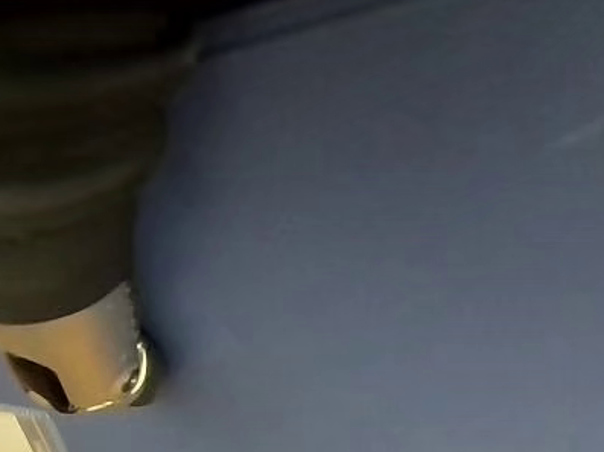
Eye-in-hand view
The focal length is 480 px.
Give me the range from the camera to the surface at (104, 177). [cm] Somewhere near 8.3 cm.
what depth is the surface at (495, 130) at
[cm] I'd say 8.6 cm.
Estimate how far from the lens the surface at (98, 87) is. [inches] 2.9 in.
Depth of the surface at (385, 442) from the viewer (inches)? Depth: 4.0 in.
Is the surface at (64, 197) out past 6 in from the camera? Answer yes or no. No
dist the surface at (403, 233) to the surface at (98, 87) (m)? 0.059 m or so.
